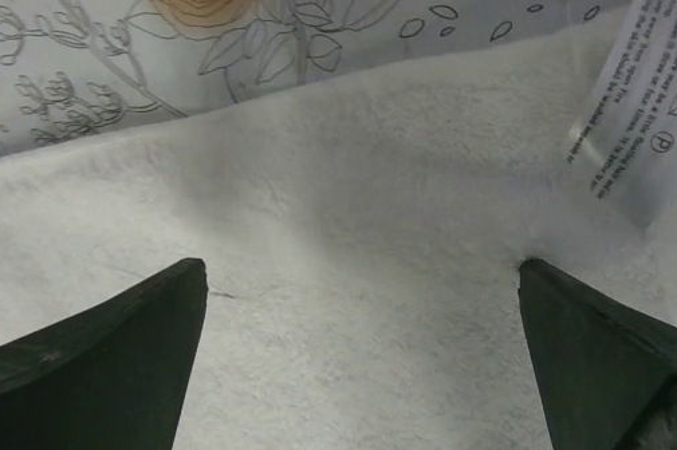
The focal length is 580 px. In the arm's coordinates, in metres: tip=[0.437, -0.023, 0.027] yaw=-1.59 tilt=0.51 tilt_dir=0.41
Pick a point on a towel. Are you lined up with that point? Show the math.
Towel: pixel (365, 193)
Where the gripper would land: (379, 229)
Error right in the image ~ -0.004 m
Error up in the image ~ 0.011 m
Image right, in the arm's axes = (cos(yaw), sin(yaw)) = (cos(-1.59), sin(-1.59)) = (-0.019, -1.000)
Image up, in the arm's axes = (-sin(yaw), cos(yaw)) = (1.000, -0.019)
Move = error right * image right + error up * image up = -0.004 * (-0.019, -1.000) + 0.011 * (1.000, -0.019) = (0.011, 0.004) m
Target = tip + move = (0.437, -0.023) + (0.011, 0.004) = (0.448, -0.019) m
Length of the move = sqrt(0.011**2 + 0.004**2) = 0.012 m
Lined up (within 0.02 m)? 0.012 < 0.02, so yes
